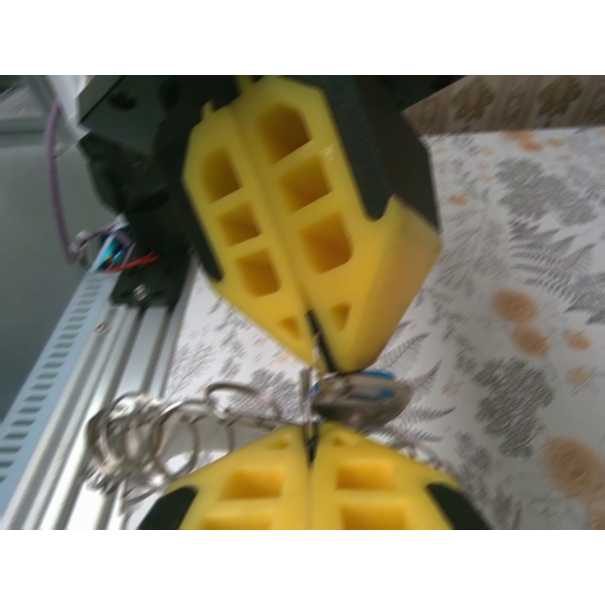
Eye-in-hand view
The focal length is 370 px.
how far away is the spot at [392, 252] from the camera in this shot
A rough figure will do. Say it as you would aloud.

three inches

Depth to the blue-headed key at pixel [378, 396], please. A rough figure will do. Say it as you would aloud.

four inches

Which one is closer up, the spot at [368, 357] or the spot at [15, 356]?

the spot at [368, 357]

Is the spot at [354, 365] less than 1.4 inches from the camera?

no

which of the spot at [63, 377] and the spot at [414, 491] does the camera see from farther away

the spot at [63, 377]

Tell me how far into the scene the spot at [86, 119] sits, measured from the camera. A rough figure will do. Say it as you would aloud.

four inches

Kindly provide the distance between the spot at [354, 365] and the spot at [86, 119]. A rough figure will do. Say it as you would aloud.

four inches

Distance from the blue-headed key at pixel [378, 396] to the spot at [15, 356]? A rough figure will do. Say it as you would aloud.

fifteen inches

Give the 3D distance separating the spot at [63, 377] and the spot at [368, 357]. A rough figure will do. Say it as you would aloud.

thirteen inches

